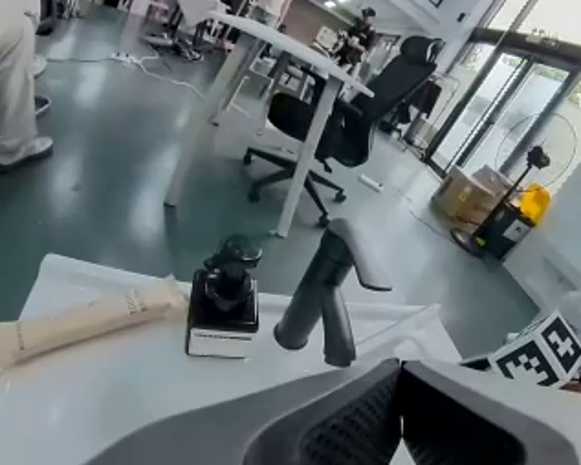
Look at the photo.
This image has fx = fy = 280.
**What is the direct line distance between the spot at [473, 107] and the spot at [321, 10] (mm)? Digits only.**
3940

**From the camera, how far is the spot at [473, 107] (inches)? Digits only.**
135.2

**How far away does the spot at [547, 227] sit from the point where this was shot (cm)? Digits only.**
184.6

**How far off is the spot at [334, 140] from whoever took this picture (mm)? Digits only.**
1275

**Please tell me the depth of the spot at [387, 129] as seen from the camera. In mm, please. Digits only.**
4745

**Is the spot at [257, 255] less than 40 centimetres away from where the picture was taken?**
yes

